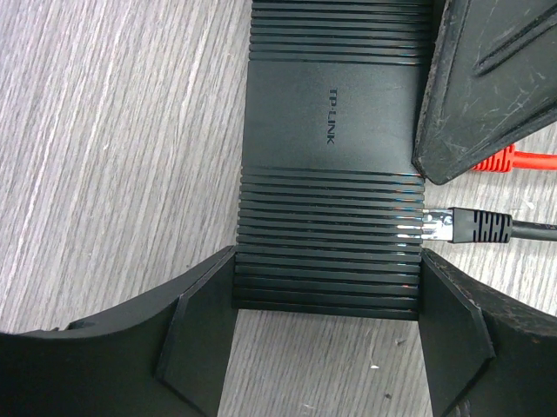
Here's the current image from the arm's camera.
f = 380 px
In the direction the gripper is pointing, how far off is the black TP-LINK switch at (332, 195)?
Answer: 0.5 cm
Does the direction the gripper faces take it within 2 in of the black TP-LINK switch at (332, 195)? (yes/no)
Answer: yes
